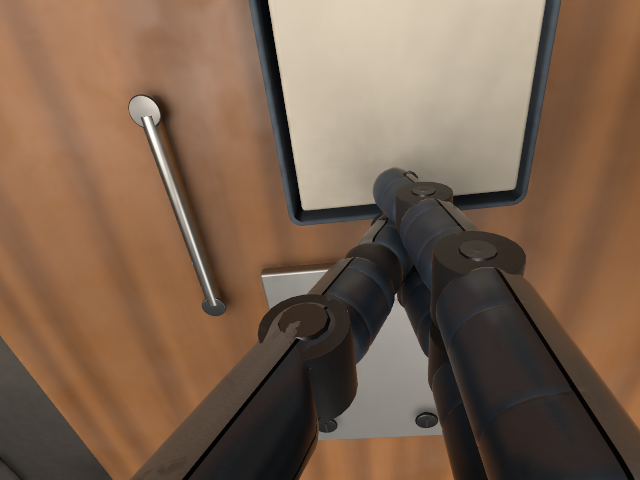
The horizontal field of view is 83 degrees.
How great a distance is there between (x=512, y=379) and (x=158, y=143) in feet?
0.604

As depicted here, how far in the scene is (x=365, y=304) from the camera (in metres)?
0.084

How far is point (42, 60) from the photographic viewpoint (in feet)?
0.566

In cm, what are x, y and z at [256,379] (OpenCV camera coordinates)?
(-1.1, 2.5, 6.4)

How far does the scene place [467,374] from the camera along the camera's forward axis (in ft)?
0.180

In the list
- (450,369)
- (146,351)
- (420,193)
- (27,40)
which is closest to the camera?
(450,369)

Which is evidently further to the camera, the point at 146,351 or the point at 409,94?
the point at 146,351

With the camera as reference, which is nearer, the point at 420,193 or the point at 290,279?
the point at 420,193

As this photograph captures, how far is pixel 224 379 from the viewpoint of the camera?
0.221 feet

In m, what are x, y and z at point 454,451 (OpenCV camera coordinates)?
(0.025, 0.040, 0.068)

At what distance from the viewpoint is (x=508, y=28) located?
0.416ft

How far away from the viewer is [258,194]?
0.205m

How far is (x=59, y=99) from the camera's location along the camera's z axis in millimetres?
181

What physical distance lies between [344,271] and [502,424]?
5.1 centimetres

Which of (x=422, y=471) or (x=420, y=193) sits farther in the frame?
(x=422, y=471)

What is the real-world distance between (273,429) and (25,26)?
0.211 m

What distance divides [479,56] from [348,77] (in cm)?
4.8

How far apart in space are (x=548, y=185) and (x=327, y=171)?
129mm

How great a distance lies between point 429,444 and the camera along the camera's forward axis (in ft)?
1.062

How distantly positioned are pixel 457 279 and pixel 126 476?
0.439 metres

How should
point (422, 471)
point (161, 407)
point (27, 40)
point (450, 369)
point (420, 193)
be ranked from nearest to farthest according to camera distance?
point (450, 369), point (420, 193), point (27, 40), point (161, 407), point (422, 471)

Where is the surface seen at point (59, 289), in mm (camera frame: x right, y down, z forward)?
(-176, 34, 244)

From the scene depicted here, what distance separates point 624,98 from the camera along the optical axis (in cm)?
17.4
